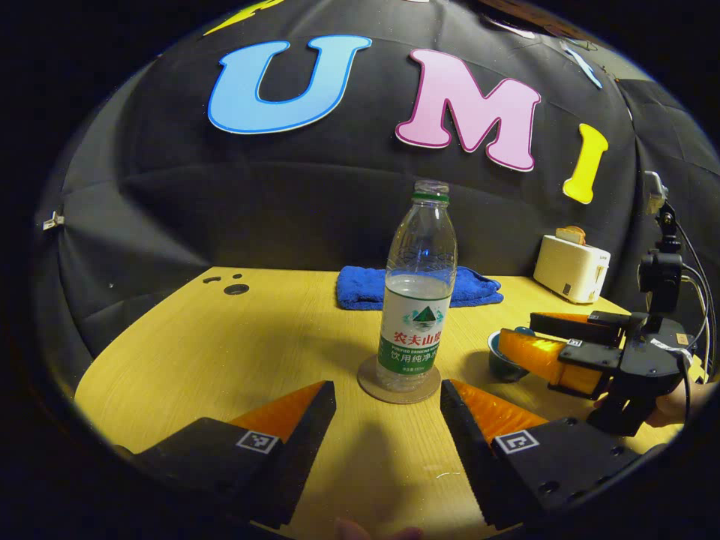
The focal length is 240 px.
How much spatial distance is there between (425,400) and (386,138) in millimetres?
485

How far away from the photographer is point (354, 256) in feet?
1.711

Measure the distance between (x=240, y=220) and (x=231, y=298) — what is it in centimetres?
18.2

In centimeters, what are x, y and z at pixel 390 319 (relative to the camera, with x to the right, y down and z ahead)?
(2.6, 4.9, 20.2)

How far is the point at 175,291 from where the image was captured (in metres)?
0.415

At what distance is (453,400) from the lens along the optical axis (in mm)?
112

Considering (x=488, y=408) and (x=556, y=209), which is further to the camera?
(x=556, y=209)

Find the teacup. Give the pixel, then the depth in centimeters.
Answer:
(505,363), 21.5 centimeters

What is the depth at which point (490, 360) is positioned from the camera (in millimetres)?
245

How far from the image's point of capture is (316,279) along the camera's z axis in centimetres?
52.2

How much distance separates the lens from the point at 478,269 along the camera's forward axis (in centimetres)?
55.5

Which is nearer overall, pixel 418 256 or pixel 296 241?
pixel 418 256

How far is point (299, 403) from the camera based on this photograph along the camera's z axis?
4.56 inches

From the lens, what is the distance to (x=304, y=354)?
11.44 inches

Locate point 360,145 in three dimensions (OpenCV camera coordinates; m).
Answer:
(-0.005, -0.270, 0.401)

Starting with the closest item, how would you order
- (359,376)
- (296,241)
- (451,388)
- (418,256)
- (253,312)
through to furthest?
(451,388) → (418,256) → (359,376) → (253,312) → (296,241)

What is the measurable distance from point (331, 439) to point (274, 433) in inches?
4.89

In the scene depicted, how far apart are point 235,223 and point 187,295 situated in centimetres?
20.0
